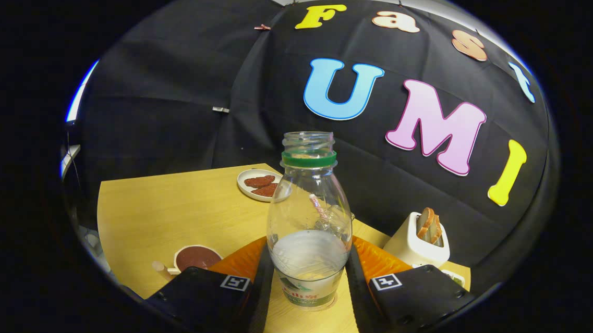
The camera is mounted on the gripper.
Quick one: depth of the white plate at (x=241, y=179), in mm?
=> About 617 mm from the camera.
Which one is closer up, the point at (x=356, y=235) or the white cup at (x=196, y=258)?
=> Closer: the white cup at (x=196, y=258)
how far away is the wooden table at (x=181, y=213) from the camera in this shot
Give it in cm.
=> 35.0 cm or so.
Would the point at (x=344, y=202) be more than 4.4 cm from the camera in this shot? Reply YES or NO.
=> YES
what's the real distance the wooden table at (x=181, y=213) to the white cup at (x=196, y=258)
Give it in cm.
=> ~21.2 cm
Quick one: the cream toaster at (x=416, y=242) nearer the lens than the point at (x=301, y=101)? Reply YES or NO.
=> YES
